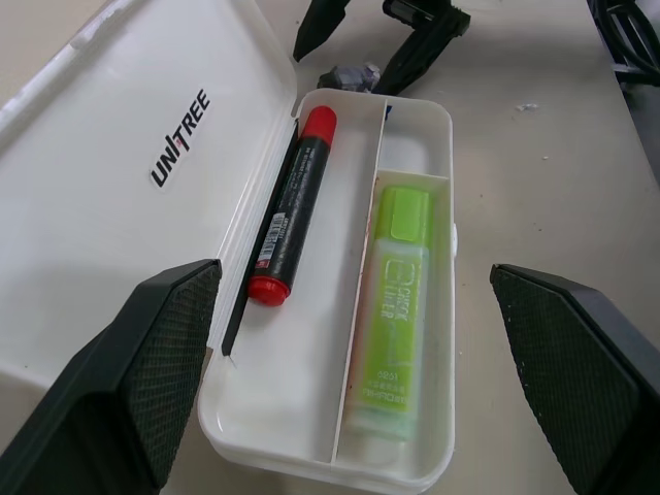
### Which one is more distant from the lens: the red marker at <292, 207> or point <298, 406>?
red marker at <292, 207>

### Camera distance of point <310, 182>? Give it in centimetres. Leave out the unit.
19.3

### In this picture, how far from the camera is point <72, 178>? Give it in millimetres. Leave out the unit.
119

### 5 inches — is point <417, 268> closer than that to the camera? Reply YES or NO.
NO

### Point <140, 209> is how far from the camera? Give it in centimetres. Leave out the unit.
14.0

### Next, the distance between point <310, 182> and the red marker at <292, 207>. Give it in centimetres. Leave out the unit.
1.9

